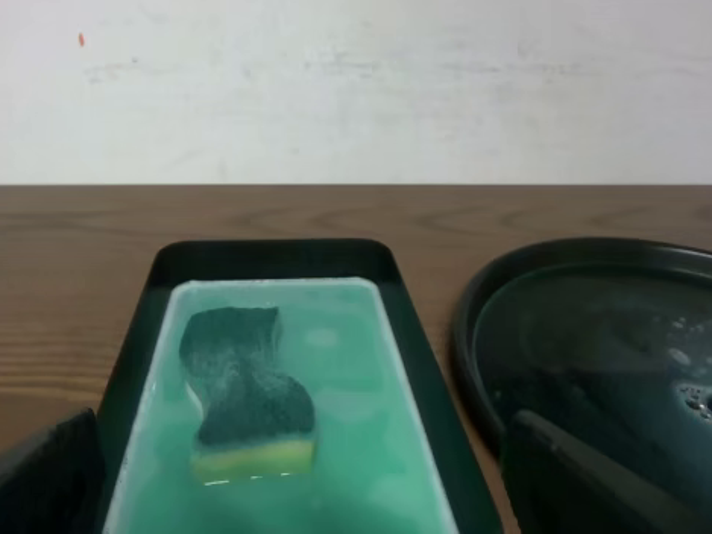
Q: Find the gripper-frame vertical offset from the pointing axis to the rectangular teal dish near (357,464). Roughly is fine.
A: 15 centimetres down.
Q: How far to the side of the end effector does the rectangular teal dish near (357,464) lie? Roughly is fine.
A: 3 centimetres to the right.
